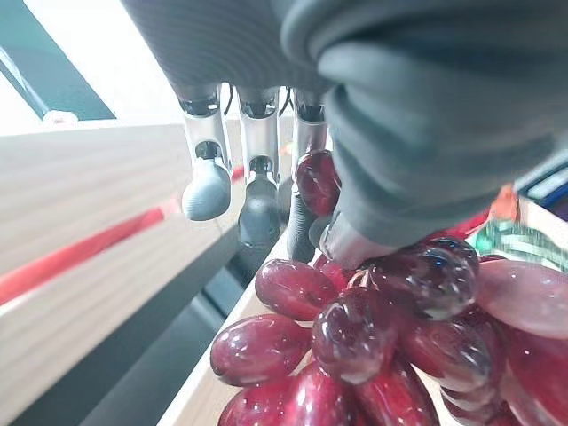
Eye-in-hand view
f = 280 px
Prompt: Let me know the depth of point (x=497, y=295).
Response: 8.2cm

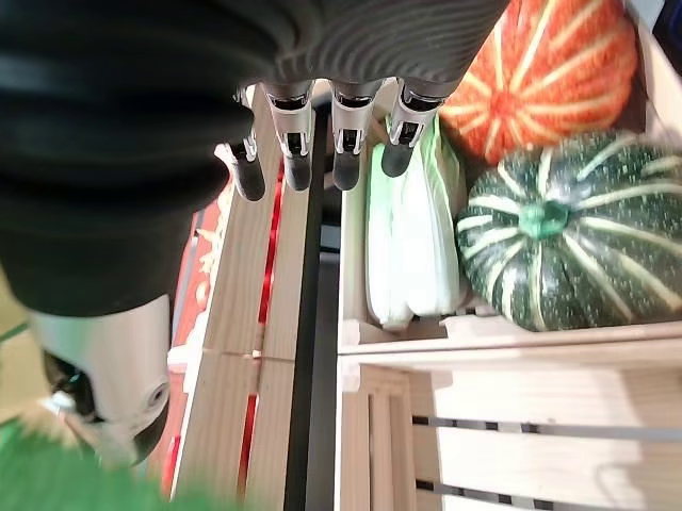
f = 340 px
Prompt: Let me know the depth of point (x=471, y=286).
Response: 40.7cm

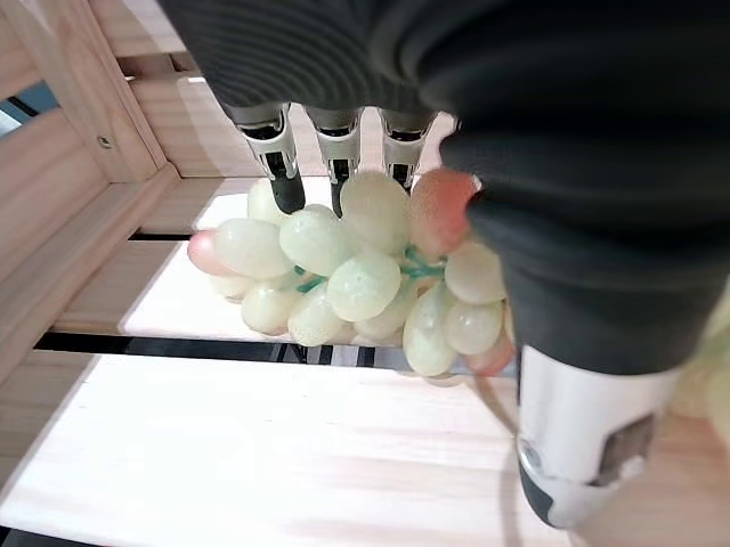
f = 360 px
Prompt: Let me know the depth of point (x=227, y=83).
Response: 7.7cm

